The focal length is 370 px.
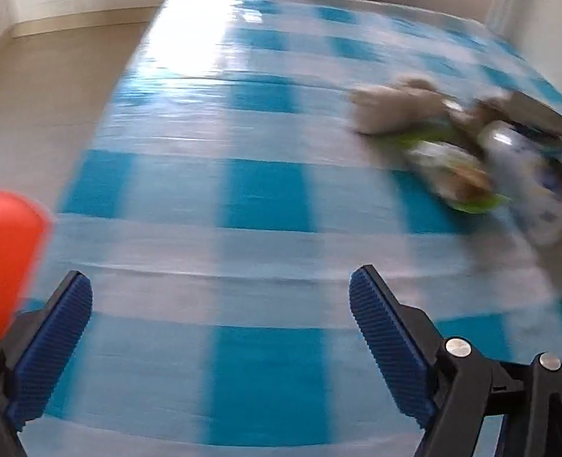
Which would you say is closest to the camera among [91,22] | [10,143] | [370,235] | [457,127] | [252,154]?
[370,235]

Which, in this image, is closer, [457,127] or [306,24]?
[457,127]

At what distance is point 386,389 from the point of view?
0.505 feet

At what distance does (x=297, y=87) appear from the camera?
29.6 cm

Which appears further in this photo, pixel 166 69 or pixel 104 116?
pixel 166 69

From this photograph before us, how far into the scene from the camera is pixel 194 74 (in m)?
0.290

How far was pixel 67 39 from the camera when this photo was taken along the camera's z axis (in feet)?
4.620

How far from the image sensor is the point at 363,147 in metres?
0.258

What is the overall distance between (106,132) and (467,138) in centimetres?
28.1

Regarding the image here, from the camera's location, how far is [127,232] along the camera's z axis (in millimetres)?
184

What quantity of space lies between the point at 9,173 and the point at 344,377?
1.147 metres

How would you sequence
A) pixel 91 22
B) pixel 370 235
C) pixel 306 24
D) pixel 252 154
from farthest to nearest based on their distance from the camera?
pixel 91 22, pixel 306 24, pixel 252 154, pixel 370 235

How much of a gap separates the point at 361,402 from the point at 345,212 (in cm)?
11.0

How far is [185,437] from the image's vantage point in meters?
0.129

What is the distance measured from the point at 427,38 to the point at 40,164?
1076 mm

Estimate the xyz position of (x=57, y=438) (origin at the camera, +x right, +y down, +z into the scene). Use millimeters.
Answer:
(-88, 94, 114)

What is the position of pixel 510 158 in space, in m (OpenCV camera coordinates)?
(0.171, -0.043, 0.227)

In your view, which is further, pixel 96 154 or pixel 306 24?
pixel 306 24

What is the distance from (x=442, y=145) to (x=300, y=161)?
0.106 m

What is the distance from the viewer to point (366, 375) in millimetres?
157

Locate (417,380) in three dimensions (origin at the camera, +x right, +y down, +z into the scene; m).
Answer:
(0.032, 0.036, 0.075)

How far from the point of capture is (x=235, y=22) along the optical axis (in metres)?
0.374

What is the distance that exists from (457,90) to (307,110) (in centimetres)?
19.7
